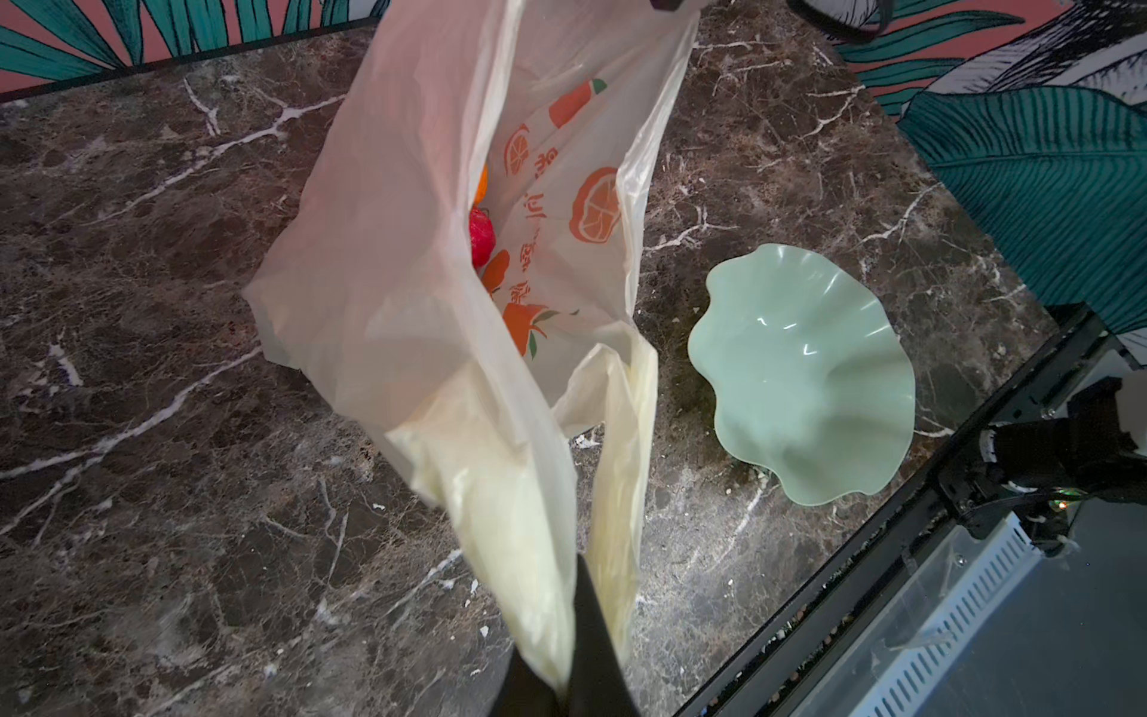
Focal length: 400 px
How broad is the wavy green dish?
The real width of the wavy green dish is roughly 187 millimetres.
